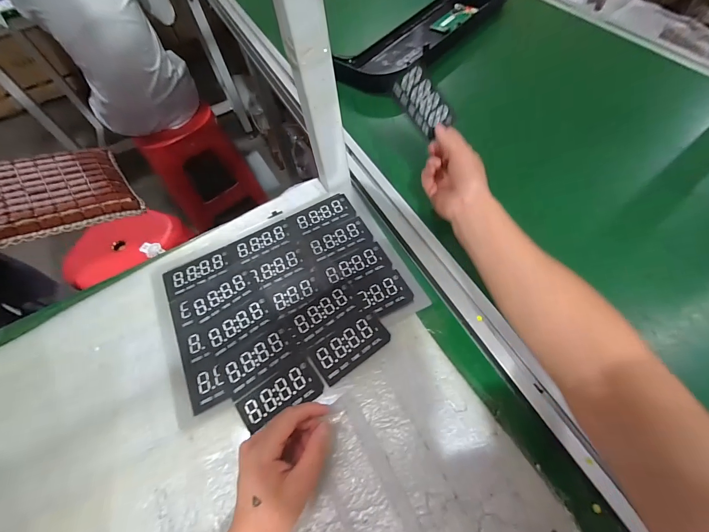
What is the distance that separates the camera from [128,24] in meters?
0.93

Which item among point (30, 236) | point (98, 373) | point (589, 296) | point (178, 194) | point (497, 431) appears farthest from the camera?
point (178, 194)

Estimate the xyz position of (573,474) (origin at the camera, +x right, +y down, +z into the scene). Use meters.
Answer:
(0.211, 0.201, 0.316)

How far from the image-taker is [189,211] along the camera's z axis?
4.299 feet

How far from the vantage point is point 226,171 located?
4.474 feet

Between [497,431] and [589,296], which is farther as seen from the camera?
[497,431]

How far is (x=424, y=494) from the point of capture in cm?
31.3

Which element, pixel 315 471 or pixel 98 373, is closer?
pixel 315 471

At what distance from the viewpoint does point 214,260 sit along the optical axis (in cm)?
47.1

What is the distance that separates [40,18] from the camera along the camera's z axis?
900 millimetres

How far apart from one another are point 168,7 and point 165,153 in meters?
0.45

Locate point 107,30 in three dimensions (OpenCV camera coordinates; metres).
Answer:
(-0.686, -0.655, 0.910)

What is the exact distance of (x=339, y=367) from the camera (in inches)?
14.74

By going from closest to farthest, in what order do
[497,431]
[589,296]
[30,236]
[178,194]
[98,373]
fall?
[589,296] < [497,431] < [98,373] < [30,236] < [178,194]

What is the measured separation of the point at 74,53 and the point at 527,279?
4.293ft

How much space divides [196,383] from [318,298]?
17.1cm

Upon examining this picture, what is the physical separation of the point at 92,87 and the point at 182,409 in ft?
3.76

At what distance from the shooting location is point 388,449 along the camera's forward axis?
0.33 metres

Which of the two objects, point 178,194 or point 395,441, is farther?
point 178,194

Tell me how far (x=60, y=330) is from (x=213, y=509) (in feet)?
1.07

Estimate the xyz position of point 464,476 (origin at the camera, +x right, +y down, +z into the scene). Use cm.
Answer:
(10.6, 20.2, 31.5)

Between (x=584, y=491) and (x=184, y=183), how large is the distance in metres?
1.40

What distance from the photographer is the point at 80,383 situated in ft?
1.35
